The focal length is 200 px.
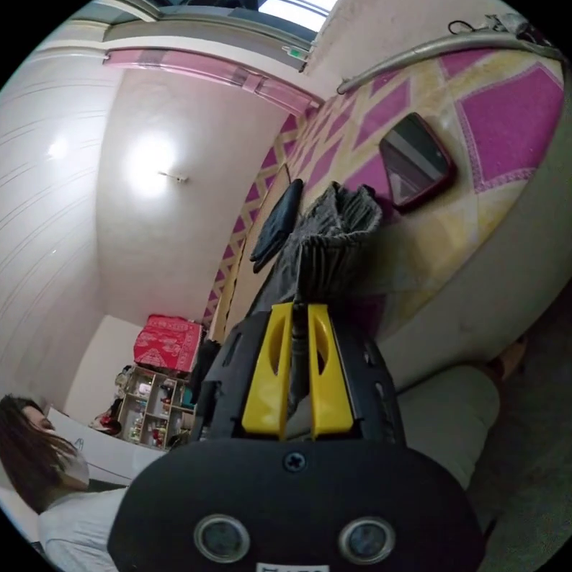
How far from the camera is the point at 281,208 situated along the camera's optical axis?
28.30 inches

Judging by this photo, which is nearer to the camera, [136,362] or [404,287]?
[404,287]

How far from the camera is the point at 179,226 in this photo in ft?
7.799

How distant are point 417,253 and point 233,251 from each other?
103.44 inches

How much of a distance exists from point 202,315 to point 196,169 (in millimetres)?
2383

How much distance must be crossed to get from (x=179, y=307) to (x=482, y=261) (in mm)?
3779

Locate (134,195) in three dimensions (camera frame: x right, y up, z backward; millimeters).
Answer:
(-1887, 1149, -2018)

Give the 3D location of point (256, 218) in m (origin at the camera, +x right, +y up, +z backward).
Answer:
(-0.330, 0.733, -2.158)

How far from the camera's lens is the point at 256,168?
1989 millimetres

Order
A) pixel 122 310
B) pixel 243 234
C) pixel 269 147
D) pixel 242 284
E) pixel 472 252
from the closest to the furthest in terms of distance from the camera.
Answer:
1. pixel 472 252
2. pixel 242 284
3. pixel 269 147
4. pixel 243 234
5. pixel 122 310

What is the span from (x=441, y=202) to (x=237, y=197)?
7.684ft

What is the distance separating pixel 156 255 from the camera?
261.1 cm

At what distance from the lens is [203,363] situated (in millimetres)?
1071

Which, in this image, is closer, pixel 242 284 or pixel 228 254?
pixel 242 284

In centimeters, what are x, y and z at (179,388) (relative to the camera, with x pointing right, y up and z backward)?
(-189.3, -173.5, -301.5)

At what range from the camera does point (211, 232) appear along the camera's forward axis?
245.6 cm

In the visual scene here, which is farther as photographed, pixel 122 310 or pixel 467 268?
pixel 122 310

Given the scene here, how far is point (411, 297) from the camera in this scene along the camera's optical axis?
17.0 cm

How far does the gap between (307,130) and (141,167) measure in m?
1.875

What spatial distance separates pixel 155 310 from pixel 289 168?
330.5 cm

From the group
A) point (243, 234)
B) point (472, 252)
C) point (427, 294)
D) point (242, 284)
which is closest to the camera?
point (472, 252)

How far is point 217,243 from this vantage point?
8.386 feet

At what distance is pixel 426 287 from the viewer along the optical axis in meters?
0.157
